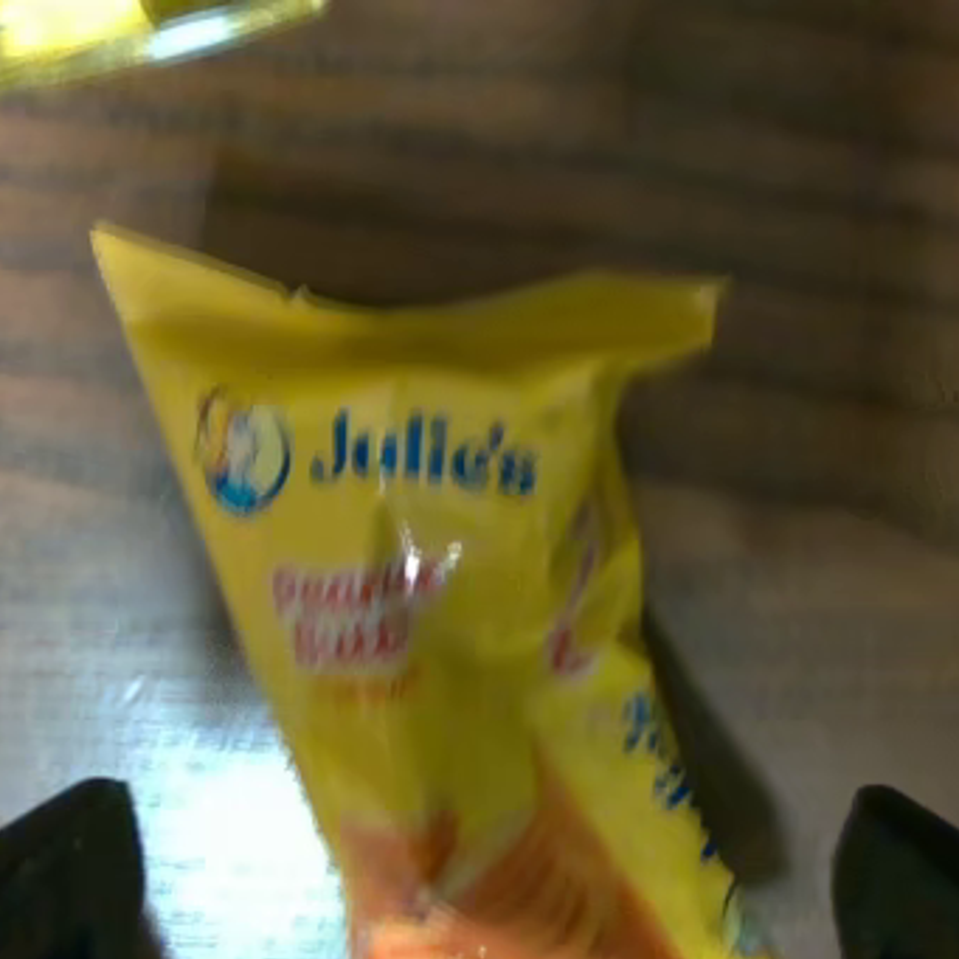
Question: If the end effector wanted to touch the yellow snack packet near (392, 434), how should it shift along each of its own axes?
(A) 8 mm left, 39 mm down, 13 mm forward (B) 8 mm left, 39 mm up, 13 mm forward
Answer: B

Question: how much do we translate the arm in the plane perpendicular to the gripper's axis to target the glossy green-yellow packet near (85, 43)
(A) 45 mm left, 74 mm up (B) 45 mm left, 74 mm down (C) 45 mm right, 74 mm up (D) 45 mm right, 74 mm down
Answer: A

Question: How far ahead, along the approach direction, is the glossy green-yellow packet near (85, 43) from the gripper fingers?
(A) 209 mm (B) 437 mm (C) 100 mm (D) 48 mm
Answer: D

